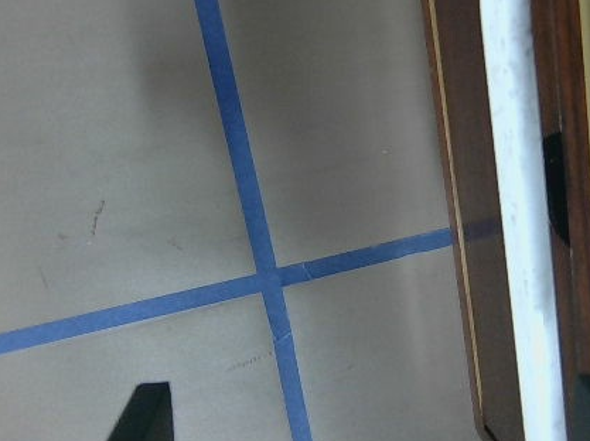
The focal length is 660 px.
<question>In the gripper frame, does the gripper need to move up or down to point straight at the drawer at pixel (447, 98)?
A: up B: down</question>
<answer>A</answer>
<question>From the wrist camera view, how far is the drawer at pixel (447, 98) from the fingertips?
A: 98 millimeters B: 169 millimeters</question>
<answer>B</answer>
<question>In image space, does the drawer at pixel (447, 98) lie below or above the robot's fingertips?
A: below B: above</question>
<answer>B</answer>
